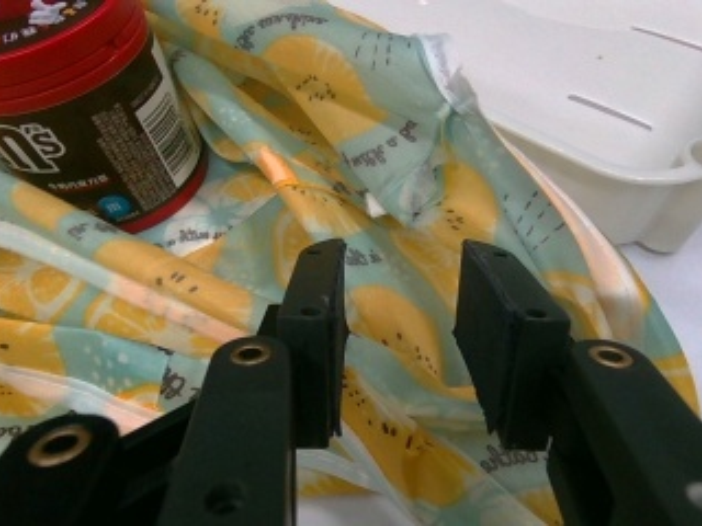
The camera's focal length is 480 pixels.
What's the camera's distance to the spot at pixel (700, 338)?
About 13.7 centimetres.
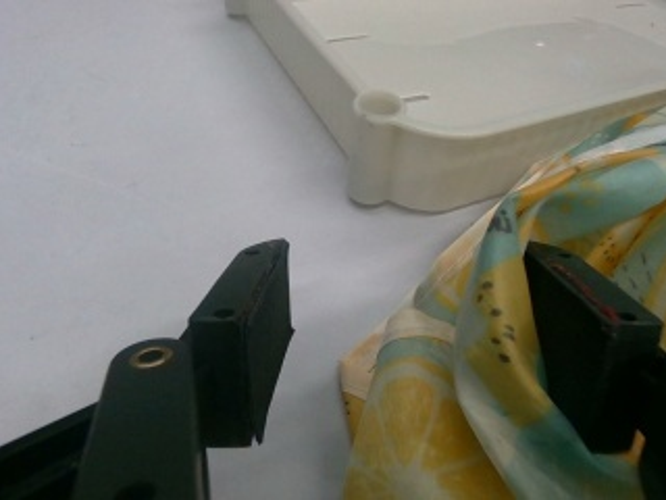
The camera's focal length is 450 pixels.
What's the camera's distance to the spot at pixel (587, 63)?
About 25.1 centimetres.
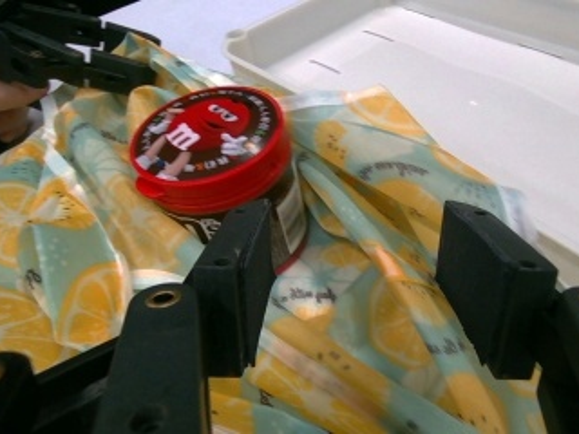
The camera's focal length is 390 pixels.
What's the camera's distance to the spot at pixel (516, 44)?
About 29.3 centimetres.
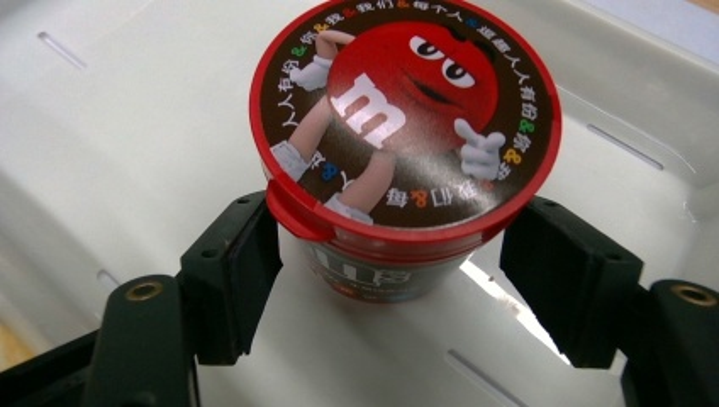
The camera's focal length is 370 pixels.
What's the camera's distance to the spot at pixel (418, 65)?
About 7.5 centimetres.
